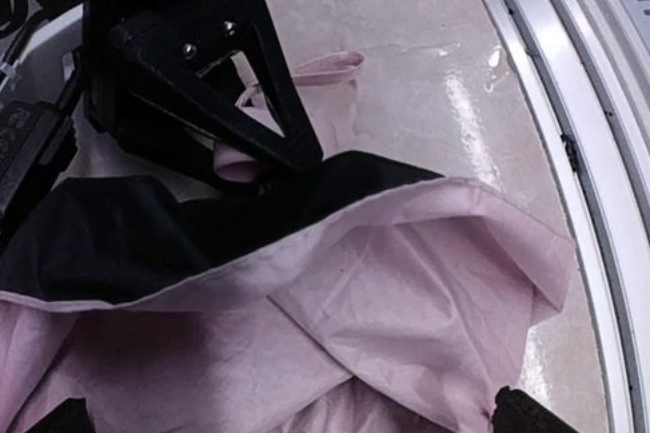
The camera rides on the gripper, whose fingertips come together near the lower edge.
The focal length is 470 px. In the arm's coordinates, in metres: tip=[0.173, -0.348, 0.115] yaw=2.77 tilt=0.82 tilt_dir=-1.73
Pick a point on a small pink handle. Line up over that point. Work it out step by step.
Small pink handle: at (230, 158)
Going straight down, the gripper lands at: (340, 394)
Error right in the picture ≈ -0.034 m
Error up in the picture ≈ 0.089 m
Picture right, in the arm's axes = (cos(yaw), sin(yaw)) = (cos(2.77), sin(2.77)) = (-0.932, 0.363)
Picture up, in the arm's axes = (-sin(yaw), cos(yaw)) = (-0.363, -0.932)
Move = error right * picture right + error up * picture up = -0.034 * (-0.932, 0.363) + 0.089 * (-0.363, -0.932) = (-0.001, -0.095) m
Goal = tip + move = (0.173, -0.348) + (-0.001, -0.095) = (0.172, -0.443) m
Length of the move = sqrt((-0.001)^2 + (-0.095)^2) = 0.095 m
Lined up before moving (within 0.02 m)? 0.095 >= 0.02, so no
